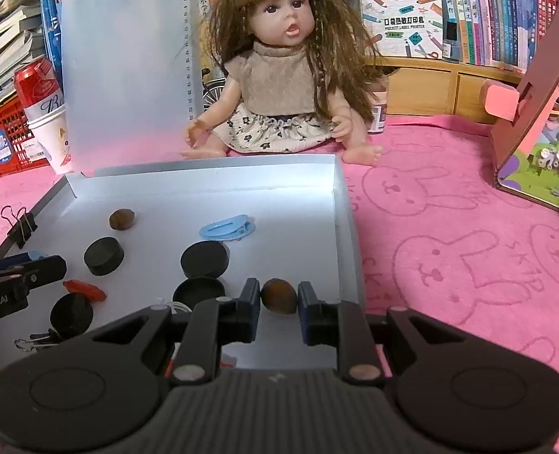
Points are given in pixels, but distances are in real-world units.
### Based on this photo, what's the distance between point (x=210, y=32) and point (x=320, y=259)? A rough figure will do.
about 275 mm

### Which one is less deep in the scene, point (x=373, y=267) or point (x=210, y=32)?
point (x=373, y=267)

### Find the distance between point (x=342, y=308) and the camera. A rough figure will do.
about 91 mm

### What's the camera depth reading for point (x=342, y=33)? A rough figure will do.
about 264 mm

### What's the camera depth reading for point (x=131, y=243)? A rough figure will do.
about 226 mm

